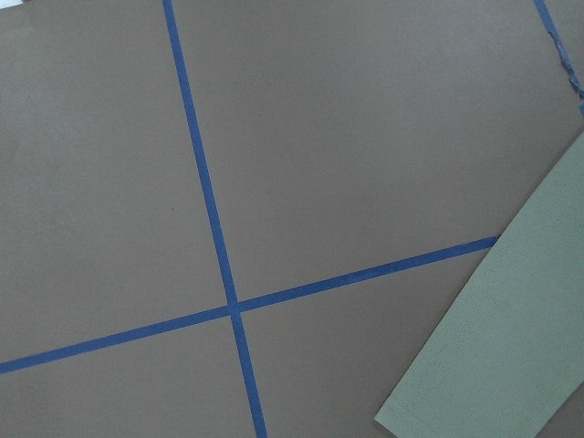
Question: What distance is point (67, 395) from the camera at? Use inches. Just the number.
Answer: 16.2

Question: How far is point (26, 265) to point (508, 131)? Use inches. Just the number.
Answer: 20.4

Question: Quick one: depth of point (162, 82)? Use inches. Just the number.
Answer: 18.4

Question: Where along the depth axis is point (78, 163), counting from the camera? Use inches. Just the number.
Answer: 17.9

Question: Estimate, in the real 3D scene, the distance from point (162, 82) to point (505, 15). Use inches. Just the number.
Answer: 15.2

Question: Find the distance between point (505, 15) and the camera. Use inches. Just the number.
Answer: 18.3

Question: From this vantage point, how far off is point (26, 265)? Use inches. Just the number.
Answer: 17.2

